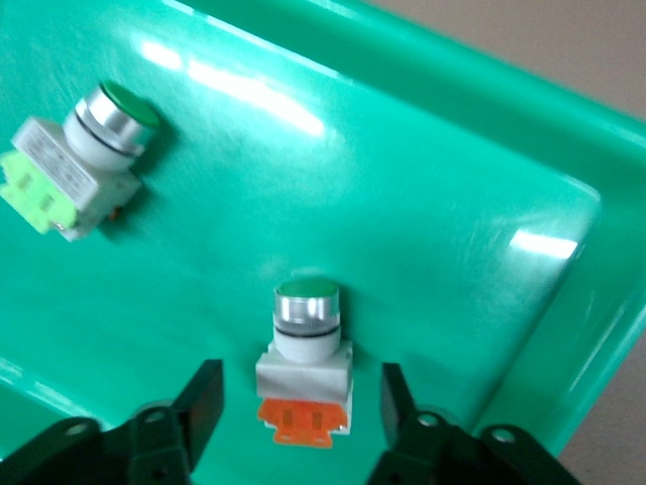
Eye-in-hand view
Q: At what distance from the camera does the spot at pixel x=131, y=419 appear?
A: about 0.113 m
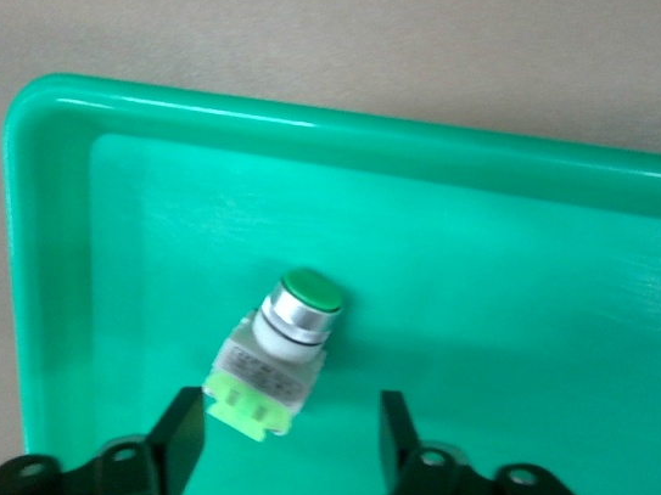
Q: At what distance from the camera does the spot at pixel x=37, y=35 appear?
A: about 0.185 m
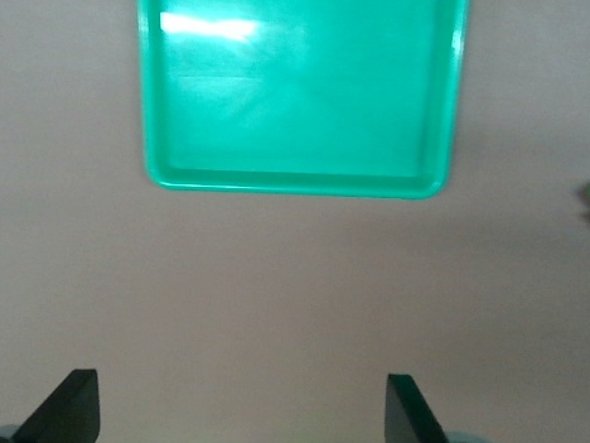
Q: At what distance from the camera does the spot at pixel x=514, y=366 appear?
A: about 0.640 m
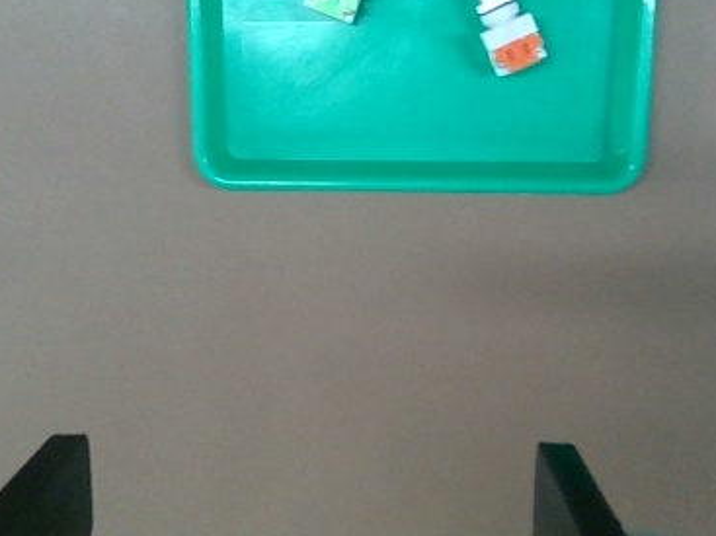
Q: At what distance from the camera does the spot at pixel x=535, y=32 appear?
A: about 0.521 m
